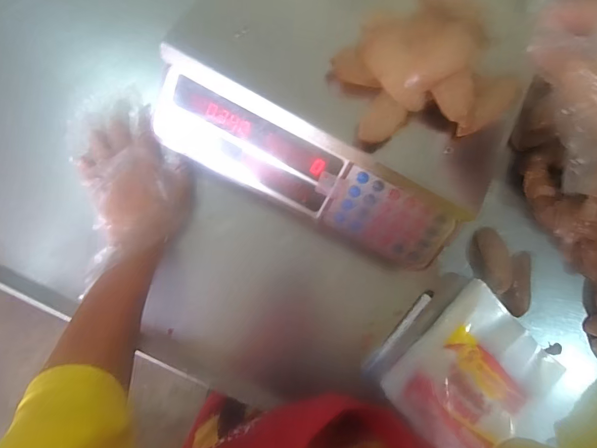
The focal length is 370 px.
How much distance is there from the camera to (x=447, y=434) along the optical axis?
1.372 feet

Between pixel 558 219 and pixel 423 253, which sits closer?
pixel 423 253

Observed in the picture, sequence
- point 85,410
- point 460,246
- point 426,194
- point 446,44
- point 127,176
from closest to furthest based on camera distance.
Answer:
point 85,410 < point 446,44 < point 426,194 < point 127,176 < point 460,246

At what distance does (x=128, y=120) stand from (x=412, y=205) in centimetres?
34.8

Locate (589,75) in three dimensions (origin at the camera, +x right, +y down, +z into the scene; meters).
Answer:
(0.215, -0.109, 0.253)

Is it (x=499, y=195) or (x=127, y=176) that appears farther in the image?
(x=499, y=195)

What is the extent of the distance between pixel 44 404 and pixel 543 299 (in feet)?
1.86

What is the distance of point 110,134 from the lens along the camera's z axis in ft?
1.49

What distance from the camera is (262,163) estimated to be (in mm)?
408

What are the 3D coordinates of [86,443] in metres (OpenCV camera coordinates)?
(-0.143, 0.149, 0.264)

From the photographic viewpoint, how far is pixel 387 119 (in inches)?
13.58

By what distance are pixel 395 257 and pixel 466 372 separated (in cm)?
16.8

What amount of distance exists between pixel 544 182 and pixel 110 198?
529mm

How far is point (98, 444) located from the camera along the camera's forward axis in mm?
267

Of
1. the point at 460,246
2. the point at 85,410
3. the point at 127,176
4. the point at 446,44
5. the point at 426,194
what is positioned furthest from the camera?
the point at 460,246

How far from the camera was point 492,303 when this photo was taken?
44.0cm

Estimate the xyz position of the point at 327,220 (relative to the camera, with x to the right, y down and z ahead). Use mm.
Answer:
(35, -5, 416)

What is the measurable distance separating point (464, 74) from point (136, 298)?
0.39 m

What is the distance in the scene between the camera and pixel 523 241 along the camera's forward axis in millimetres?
488

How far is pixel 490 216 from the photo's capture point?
48.9 centimetres

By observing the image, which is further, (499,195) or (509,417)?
(499,195)

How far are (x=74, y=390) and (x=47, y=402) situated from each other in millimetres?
17

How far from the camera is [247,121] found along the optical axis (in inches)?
15.31
